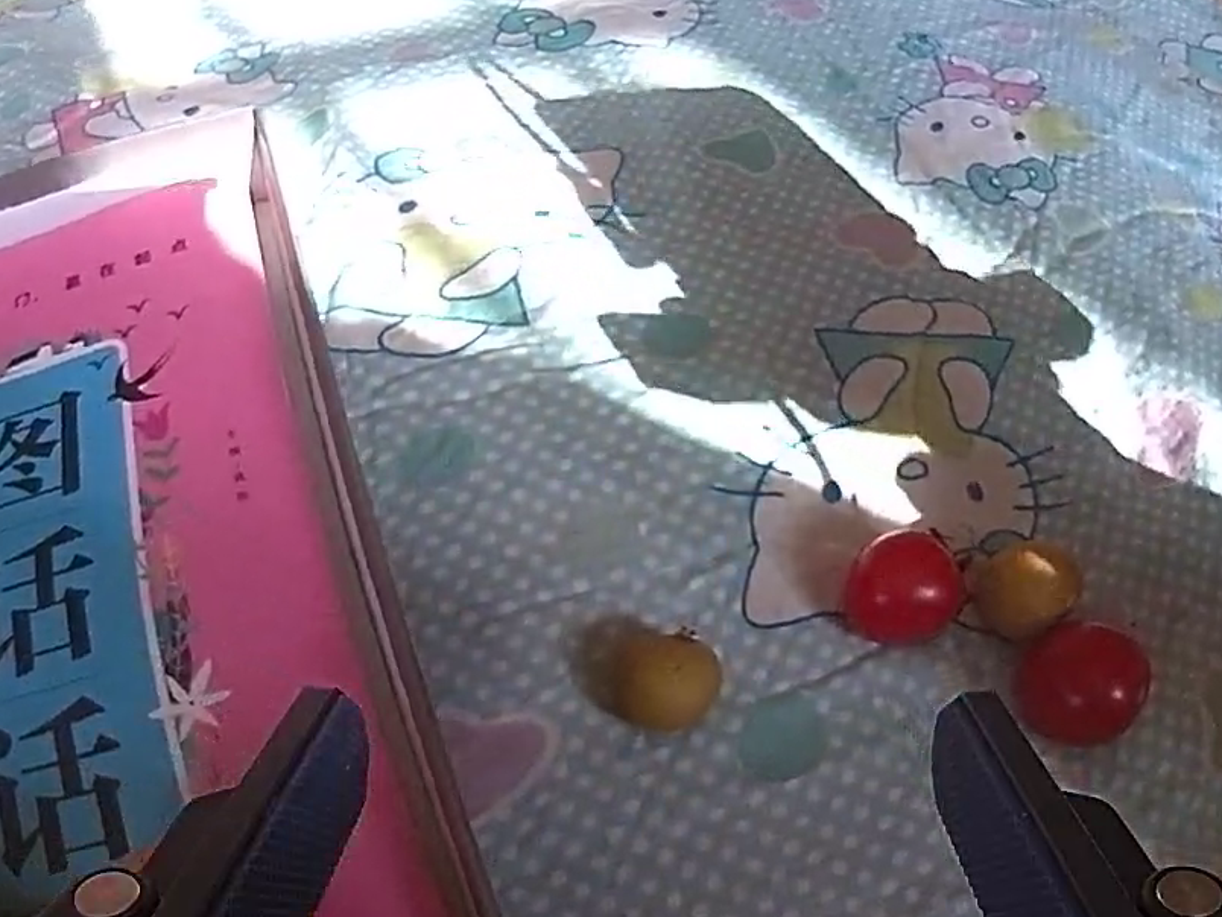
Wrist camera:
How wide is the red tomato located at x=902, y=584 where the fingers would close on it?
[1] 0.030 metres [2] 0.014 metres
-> 1
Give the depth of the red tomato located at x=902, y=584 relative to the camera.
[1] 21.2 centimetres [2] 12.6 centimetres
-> 1
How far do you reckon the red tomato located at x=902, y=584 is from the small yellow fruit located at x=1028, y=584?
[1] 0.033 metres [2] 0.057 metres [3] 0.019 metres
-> 1
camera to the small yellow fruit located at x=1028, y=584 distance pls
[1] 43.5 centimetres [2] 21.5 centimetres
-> 2
